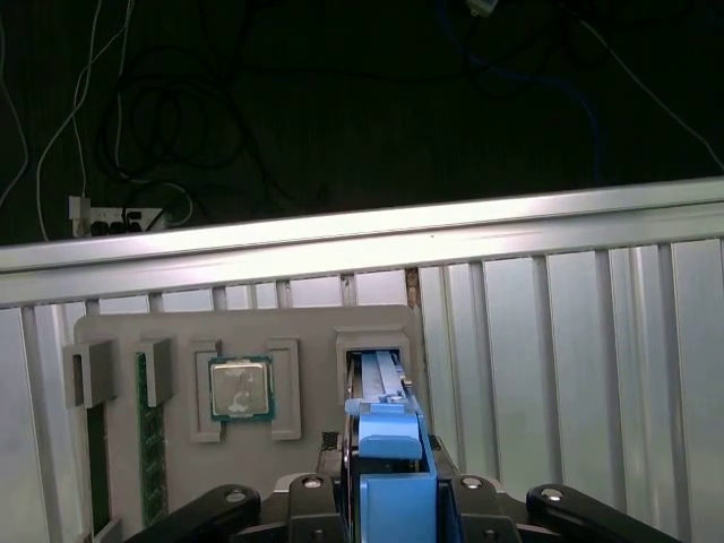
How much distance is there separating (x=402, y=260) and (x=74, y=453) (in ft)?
0.785

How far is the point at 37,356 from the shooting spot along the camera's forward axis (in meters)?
0.276

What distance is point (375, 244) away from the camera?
27.8 cm

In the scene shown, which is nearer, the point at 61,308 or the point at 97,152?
the point at 61,308

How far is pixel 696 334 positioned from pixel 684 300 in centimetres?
2.3

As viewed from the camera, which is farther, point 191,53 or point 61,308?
point 191,53

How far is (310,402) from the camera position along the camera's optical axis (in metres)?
0.270

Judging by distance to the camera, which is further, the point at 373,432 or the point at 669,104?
the point at 669,104

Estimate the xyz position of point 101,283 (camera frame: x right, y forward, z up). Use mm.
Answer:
(-162, 276, -4)

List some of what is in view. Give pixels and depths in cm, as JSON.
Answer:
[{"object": "processor", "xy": [240, 388], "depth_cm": 25.9}, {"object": "disk", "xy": [379, 379], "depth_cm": 18.5}]

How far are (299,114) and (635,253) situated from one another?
96.4 cm

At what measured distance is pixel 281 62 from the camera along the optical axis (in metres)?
1.095

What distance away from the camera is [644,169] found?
1.126 m

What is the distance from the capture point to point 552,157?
1.118 meters

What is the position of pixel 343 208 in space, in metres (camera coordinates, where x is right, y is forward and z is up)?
(-0.046, 1.110, 0.170)

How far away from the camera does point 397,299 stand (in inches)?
10.96

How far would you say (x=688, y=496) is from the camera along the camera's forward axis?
0.936 feet

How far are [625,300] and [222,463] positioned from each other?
270mm
